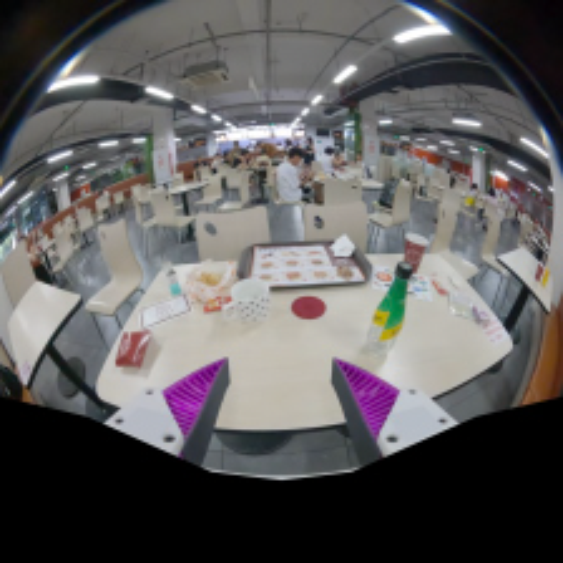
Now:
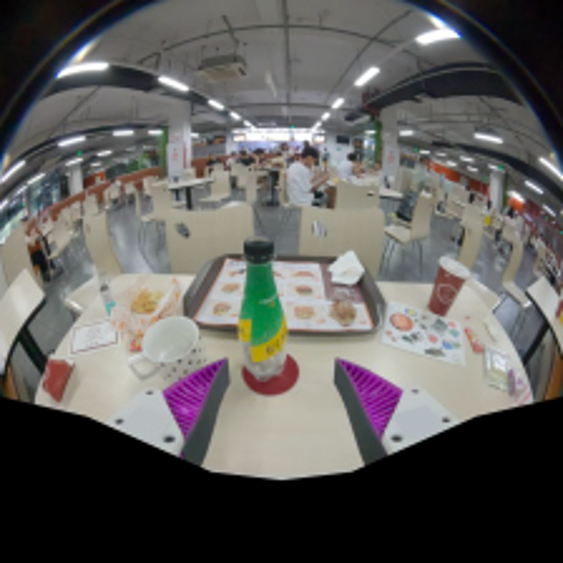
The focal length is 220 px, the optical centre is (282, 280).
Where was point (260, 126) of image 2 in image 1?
[240, 126]
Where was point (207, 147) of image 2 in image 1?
[189, 150]
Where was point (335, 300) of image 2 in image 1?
[338, 266]
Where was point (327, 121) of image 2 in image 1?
[307, 116]
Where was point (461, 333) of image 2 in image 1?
[428, 282]
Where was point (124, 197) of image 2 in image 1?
[114, 207]
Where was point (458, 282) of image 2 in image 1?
[420, 249]
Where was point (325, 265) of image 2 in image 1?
[327, 245]
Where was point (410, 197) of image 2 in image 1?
[391, 185]
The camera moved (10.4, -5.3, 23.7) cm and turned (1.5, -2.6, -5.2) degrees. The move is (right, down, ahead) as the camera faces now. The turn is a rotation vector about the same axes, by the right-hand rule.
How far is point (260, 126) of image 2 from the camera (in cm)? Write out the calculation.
Match in image 1: (240, 126)
Lens distortion: too large to triangulate
Depth by eye ~ 592.7 cm
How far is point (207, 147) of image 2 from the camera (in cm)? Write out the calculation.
Match in image 1: (189, 150)
Lens distortion: too large to triangulate
Depth by eye ~ 577.7 cm
